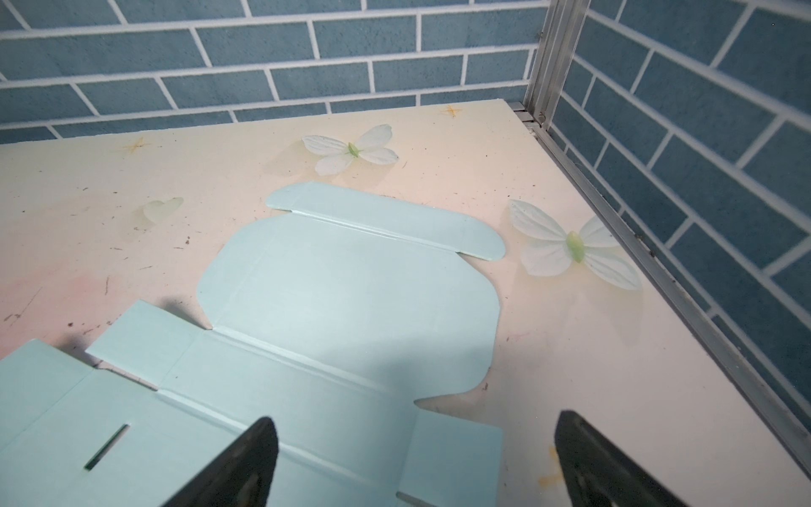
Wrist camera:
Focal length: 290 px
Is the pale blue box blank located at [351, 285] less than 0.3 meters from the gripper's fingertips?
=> Yes
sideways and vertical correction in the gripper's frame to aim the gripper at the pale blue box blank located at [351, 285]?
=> Left 0.043 meters; down 0.020 meters
